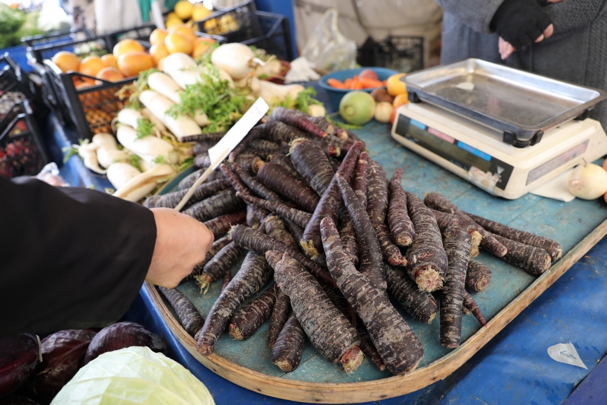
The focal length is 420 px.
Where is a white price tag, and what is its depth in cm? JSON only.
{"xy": [238, 131], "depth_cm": 78.2}
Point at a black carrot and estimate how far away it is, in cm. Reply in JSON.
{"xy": [373, 308], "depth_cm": 54.3}
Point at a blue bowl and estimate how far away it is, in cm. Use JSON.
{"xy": [346, 75], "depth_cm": 134.3}
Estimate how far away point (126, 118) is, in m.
1.077
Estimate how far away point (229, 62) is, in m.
1.084
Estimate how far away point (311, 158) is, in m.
0.723
